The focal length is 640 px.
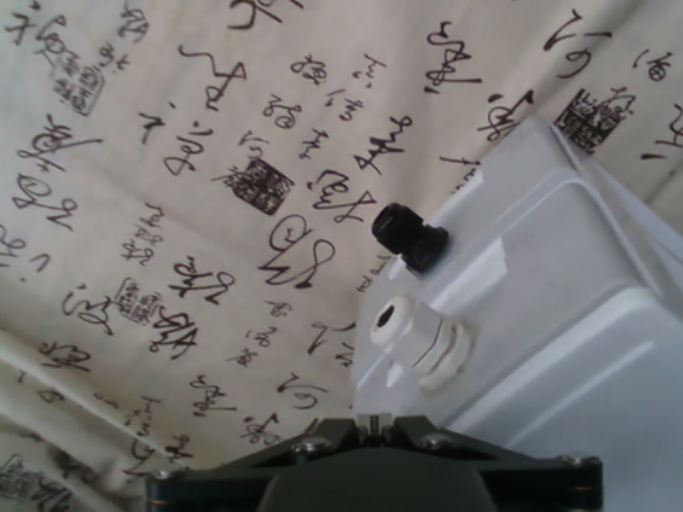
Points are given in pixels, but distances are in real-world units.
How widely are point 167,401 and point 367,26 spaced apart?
309mm

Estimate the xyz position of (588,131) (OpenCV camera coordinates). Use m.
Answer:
(0.144, -0.073, 0.366)

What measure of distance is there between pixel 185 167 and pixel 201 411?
19.5cm

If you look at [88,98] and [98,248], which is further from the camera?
[98,248]

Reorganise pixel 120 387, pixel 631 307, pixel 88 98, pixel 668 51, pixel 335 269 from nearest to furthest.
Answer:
pixel 631 307 < pixel 668 51 < pixel 88 98 < pixel 335 269 < pixel 120 387

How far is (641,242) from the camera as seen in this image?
25.6 cm

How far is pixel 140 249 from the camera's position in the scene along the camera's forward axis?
433 mm

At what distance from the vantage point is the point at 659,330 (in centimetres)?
19.6

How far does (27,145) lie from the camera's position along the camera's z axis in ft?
1.33

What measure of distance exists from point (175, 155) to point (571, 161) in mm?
233

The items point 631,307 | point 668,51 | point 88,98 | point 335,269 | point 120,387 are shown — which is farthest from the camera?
point 120,387

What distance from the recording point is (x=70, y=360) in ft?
1.58

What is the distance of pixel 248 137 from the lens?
1.280 feet

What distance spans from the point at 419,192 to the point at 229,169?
0.385 feet

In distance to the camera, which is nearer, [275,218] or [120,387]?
[275,218]

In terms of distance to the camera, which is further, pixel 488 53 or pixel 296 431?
pixel 296 431

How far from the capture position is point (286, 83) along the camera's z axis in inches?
14.66

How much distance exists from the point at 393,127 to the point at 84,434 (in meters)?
0.32

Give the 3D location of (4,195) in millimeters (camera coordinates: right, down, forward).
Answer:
(-212, -38, 425)

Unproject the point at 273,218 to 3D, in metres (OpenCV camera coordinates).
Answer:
(-0.043, -0.024, 0.413)

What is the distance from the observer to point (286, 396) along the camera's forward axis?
0.48 meters

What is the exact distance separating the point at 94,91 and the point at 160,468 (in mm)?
281

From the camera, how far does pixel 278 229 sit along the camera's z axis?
0.42 m
